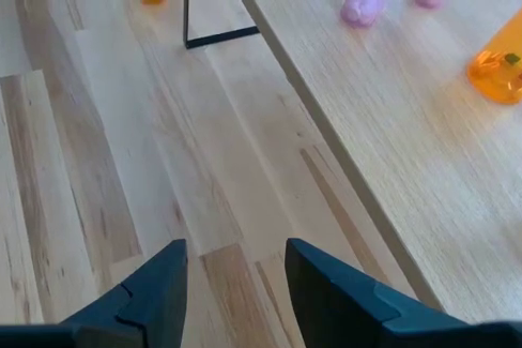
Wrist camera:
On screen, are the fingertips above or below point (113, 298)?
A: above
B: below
A: above
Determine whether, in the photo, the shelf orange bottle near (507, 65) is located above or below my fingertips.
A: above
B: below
A: above
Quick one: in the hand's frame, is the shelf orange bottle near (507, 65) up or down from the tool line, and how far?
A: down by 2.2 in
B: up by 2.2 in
B: up by 2.2 in
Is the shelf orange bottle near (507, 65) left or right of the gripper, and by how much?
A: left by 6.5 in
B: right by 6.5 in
B: right by 6.5 in
